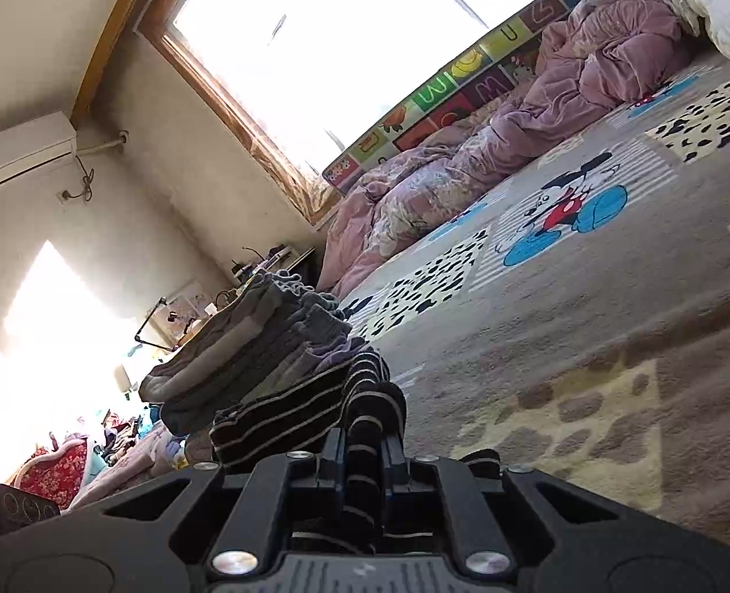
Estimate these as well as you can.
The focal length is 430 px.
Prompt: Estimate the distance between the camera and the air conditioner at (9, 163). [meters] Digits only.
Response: 1.58

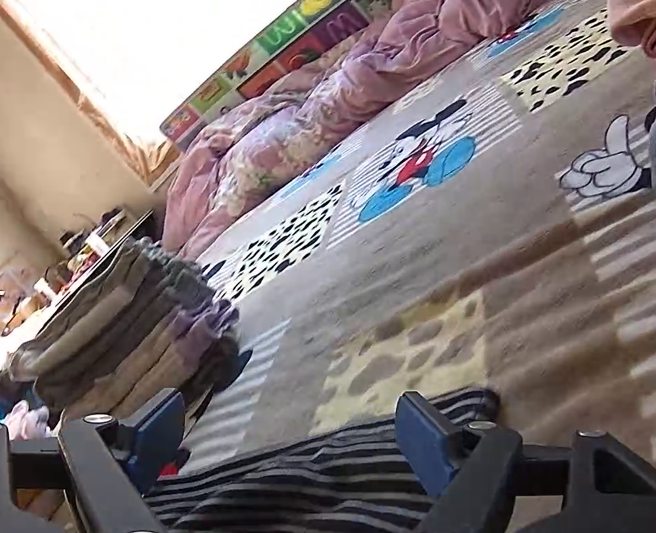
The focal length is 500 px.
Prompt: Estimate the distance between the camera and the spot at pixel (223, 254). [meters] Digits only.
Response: 1.21

